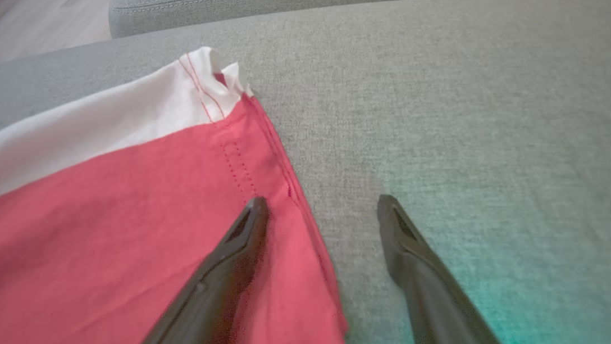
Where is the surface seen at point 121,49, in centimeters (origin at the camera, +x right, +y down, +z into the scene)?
(-13.7, -9.1, 21.1)

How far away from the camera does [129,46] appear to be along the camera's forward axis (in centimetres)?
21.3

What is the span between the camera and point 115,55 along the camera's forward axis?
8.11 inches

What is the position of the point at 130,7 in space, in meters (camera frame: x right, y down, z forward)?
(-0.223, -0.209, 0.360)

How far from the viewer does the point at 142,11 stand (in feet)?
1.163

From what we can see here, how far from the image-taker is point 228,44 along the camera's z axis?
18.4 centimetres

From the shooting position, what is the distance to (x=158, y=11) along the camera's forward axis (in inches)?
13.72

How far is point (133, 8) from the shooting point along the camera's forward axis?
35.8 centimetres

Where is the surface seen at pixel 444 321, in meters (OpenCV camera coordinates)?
(0.031, 0.033, 0.058)

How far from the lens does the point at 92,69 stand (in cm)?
20.1

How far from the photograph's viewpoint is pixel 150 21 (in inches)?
13.99

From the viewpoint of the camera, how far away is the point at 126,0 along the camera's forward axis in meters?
0.365
